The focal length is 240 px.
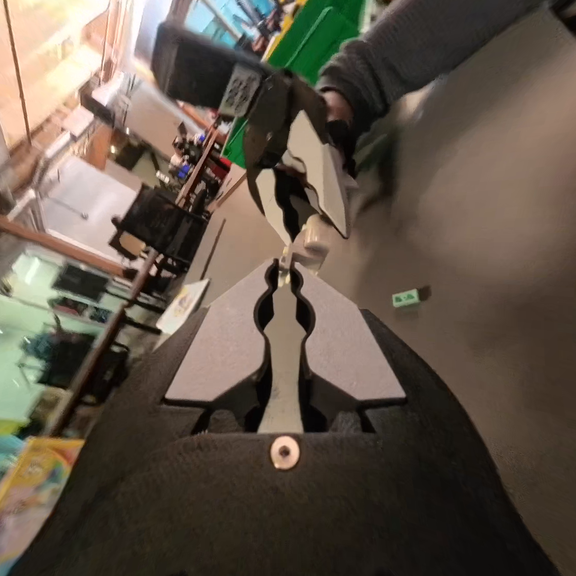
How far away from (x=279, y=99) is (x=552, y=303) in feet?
0.720

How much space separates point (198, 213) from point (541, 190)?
12.353 feet

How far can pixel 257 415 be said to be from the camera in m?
0.223

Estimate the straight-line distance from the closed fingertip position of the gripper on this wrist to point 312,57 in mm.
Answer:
328

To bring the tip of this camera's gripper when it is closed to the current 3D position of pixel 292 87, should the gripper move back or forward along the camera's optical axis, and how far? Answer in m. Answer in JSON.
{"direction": "forward", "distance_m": 0.035}

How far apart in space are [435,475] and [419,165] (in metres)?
0.231

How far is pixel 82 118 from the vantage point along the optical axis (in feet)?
16.292

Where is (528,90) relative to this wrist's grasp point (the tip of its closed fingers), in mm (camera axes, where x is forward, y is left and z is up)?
(10, -161, 117)

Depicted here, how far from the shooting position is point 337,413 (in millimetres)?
69

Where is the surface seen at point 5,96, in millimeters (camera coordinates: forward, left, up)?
(3554, 4149, 2812)

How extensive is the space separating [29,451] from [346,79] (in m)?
0.539

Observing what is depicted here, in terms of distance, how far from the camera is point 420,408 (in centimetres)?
6.2

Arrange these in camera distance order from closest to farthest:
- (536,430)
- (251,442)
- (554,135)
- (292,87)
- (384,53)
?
(251,442)
(536,430)
(554,135)
(292,87)
(384,53)

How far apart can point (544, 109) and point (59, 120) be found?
7.301m

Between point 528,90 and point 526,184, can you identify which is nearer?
point 526,184

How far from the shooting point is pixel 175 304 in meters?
0.605

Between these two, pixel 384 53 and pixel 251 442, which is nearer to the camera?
pixel 251 442

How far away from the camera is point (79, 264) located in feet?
5.740

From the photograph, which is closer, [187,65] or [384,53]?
[187,65]

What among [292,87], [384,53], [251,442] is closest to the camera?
[251,442]

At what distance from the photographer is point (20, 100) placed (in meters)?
3.815

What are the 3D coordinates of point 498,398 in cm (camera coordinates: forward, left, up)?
(11.0, -9.6, -5.0)

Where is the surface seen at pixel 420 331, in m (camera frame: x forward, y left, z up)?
(0.149, -0.082, -0.027)

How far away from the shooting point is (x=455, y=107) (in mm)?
204

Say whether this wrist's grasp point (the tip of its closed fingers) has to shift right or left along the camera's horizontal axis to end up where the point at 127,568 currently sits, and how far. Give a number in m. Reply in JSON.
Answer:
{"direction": "left", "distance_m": 0.025}

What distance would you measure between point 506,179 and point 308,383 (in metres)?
0.176

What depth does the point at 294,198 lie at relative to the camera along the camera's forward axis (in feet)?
0.736
